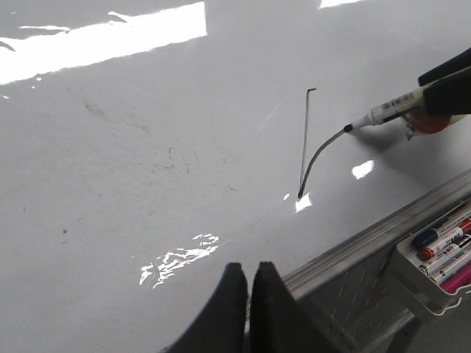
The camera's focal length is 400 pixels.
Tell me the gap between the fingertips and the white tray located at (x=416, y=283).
About 42.7cm from the white tray located at (x=416, y=283).

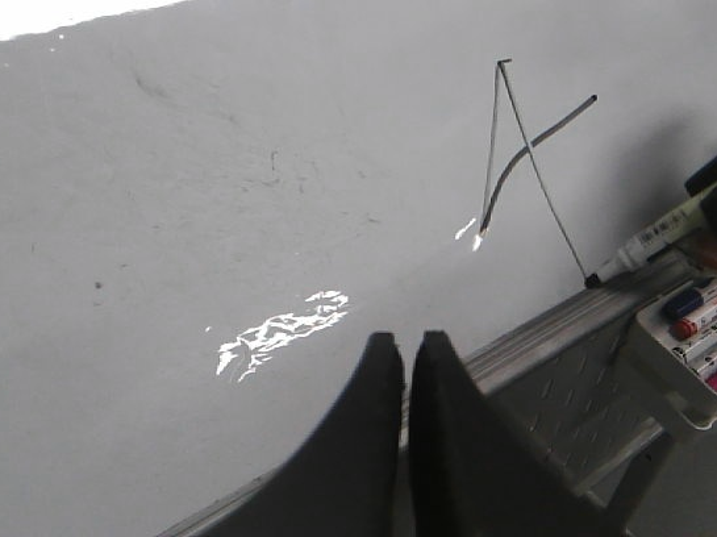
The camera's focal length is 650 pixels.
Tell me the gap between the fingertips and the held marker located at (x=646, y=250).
About 24.0cm from the held marker located at (x=646, y=250).

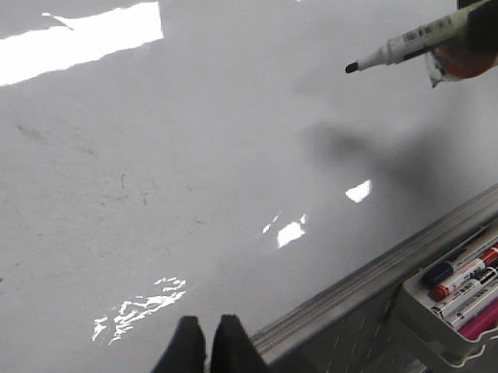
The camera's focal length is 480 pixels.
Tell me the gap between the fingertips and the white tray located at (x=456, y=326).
About 43.0cm from the white tray located at (x=456, y=326).

